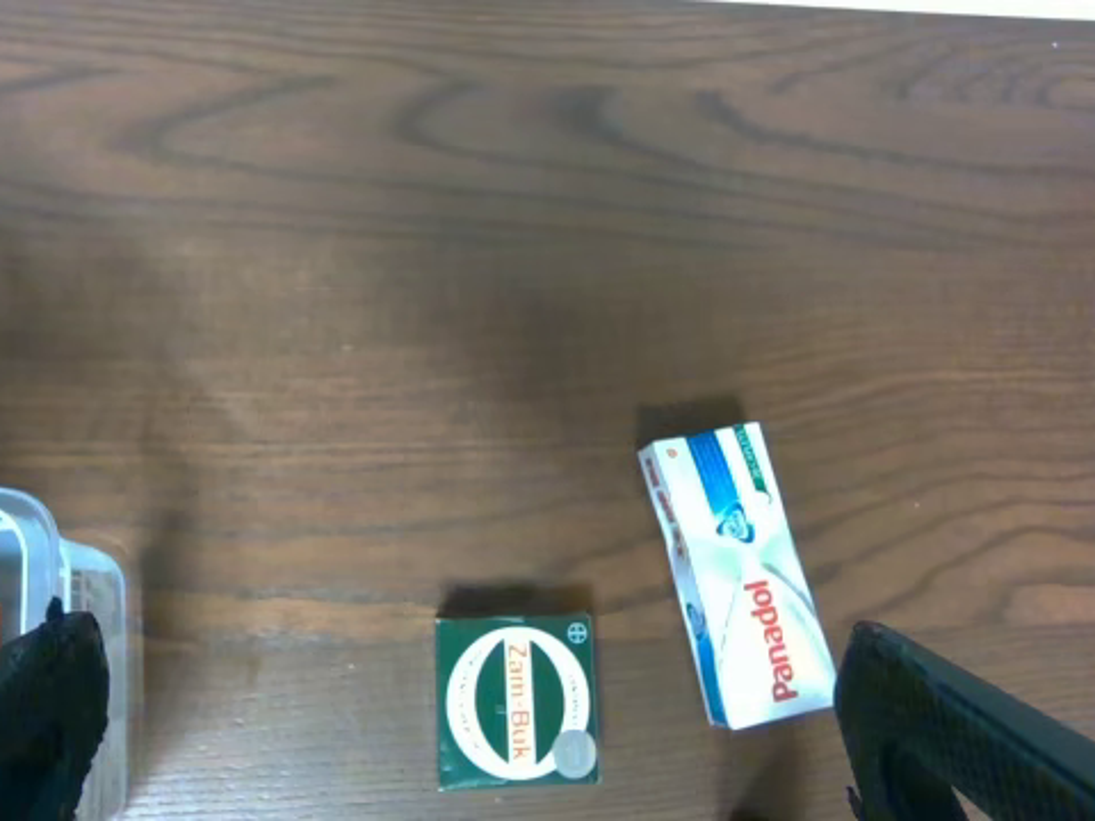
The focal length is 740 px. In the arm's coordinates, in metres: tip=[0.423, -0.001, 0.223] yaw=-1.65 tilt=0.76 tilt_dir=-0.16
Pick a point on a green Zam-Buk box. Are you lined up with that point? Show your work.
Green Zam-Buk box: at (514, 662)
Going straight down, the gripper lands at: (430, 664)
Gap right in the image: about 0.032 m
Gap up in the image: about 0.002 m
Image right, in the arm's axes = (cos(yaw), sin(yaw)) = (cos(-1.65), sin(-1.65)) = (-0.079, -0.997)
Image up, in the arm's axes = (-sin(yaw), cos(yaw)) = (0.997, -0.079)
Move = gap right * image right + gap up * image up = 0.032 * (-0.079, -0.997) + 0.002 * (0.997, -0.079) = (-0.001, -0.032) m
Target = tip + move = (0.423, -0.001) + (-0.001, -0.032) = (0.422, -0.033) m
Length of the move = sqrt((-0.001)^2 + (-0.032)^2) = 0.032 m
Lined up (within 0.02 m)? 0.032 >= 0.02, so no
